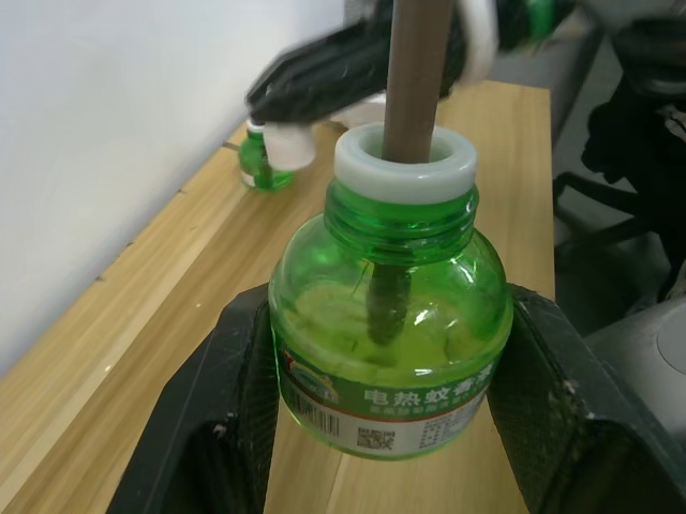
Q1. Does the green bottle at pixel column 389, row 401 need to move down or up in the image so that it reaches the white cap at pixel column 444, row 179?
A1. Up

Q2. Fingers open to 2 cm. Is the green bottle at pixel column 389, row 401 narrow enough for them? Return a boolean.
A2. False

